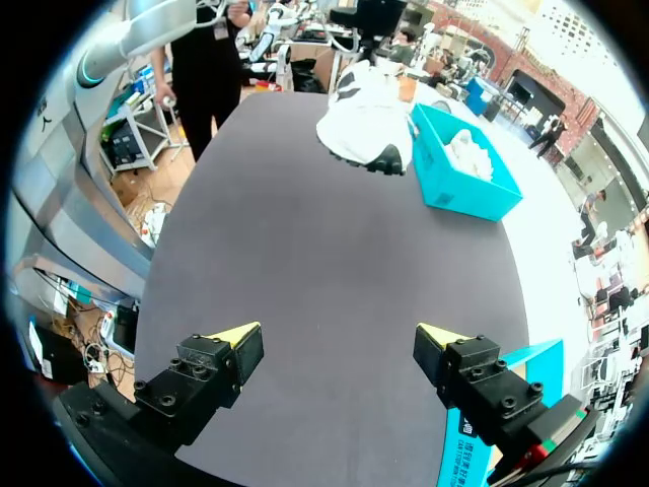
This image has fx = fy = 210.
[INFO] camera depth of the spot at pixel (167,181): 131.9 cm
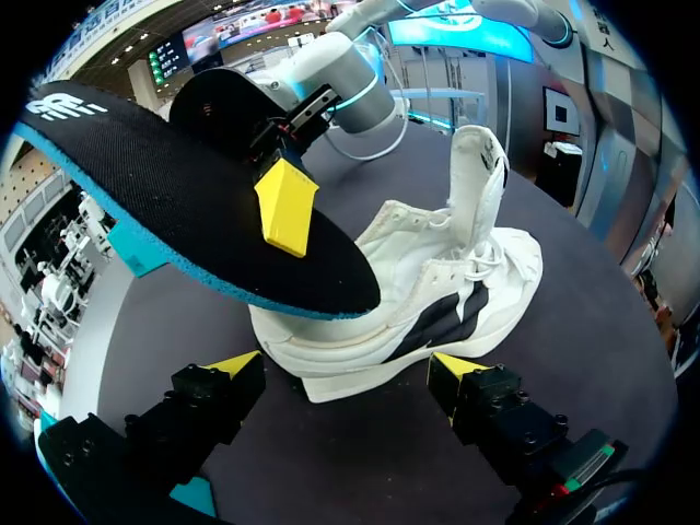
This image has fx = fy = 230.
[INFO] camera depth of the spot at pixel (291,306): 7.3 cm
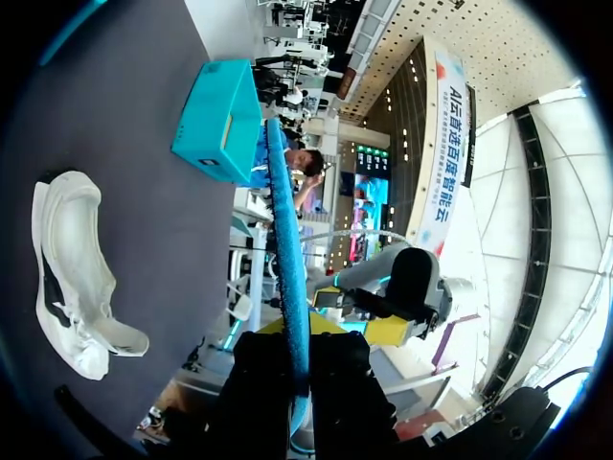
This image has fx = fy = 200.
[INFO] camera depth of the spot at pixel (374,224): 678.2 cm
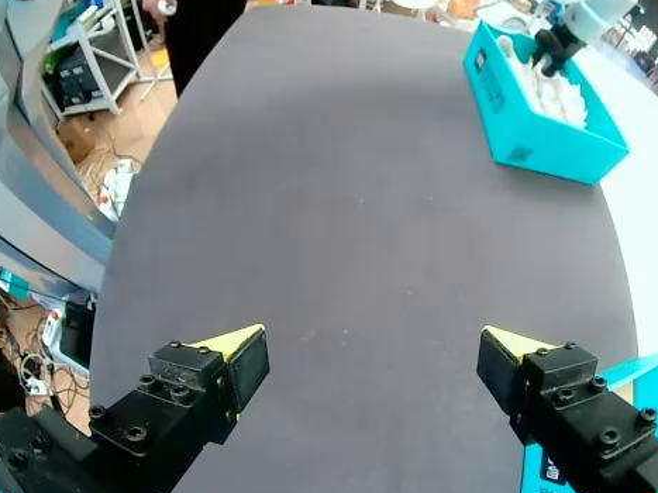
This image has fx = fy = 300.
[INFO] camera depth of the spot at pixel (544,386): 5.8 cm
